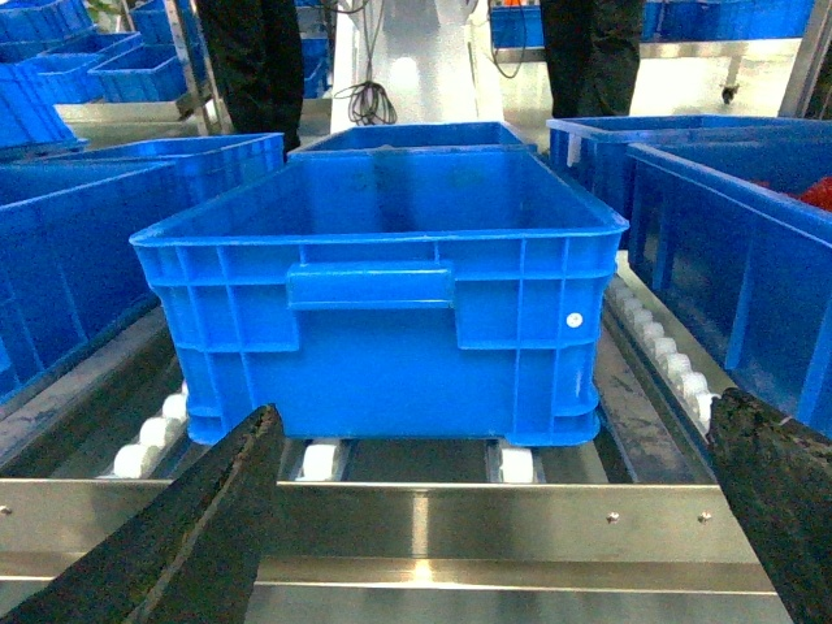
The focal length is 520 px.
Please say if the blue bin at (397,293) is on the left or right of the tool. left
how far forward must the claw go to be level with the blue bin at (397,293) 20.4 centimeters
